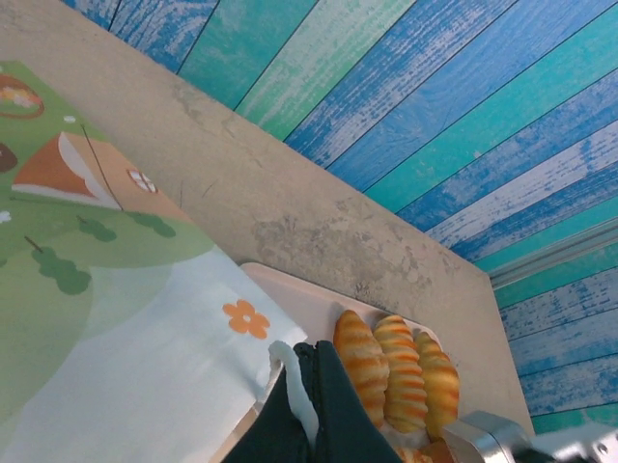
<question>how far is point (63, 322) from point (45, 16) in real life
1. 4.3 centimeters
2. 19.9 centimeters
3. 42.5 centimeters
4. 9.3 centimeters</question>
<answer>3</answer>
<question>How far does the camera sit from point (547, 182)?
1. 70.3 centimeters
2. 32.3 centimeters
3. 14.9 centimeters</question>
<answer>1</answer>
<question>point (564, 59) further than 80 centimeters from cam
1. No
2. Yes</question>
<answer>1</answer>
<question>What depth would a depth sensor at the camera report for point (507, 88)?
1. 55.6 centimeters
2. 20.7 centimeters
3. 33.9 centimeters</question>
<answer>1</answer>
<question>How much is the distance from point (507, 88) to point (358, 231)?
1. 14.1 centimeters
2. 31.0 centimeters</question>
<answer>2</answer>
